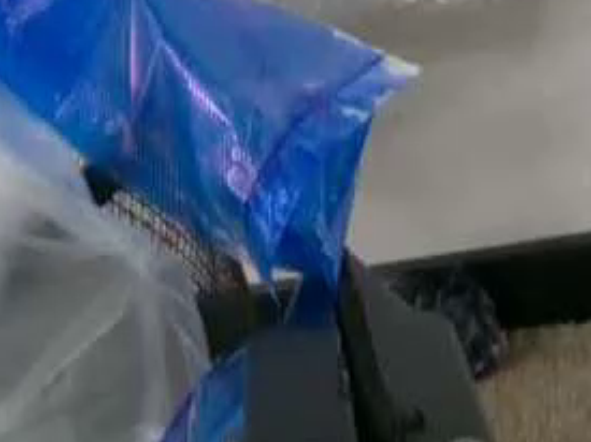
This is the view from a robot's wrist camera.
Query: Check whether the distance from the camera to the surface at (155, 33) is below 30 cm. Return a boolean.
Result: True
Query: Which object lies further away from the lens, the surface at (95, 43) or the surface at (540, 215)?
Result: The surface at (540, 215)
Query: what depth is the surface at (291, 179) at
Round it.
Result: 12 cm
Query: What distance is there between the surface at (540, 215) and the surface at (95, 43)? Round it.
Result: 38 cm
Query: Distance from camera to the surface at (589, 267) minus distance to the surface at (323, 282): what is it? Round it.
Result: 33 cm
